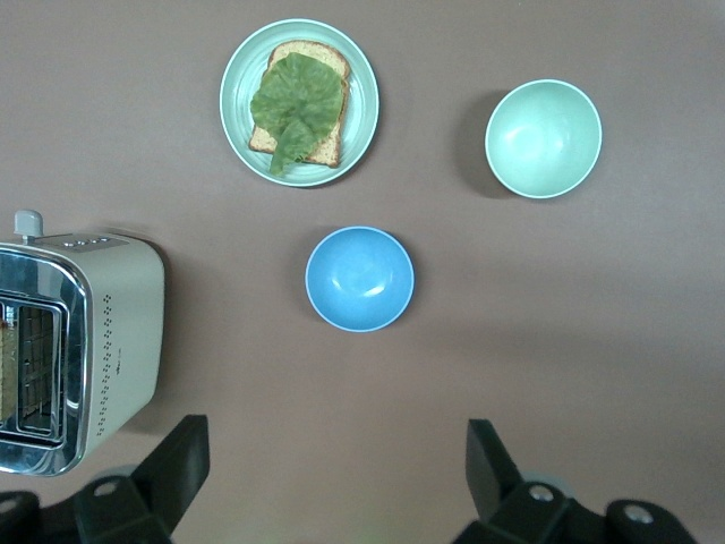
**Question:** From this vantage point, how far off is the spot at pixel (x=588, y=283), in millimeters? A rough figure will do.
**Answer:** 591 mm

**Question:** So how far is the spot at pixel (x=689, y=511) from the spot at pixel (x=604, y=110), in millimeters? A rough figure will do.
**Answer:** 586 mm

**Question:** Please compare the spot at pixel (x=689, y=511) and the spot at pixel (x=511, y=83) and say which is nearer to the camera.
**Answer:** the spot at pixel (x=511, y=83)

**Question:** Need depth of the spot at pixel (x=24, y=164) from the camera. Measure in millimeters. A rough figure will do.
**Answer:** 593 mm

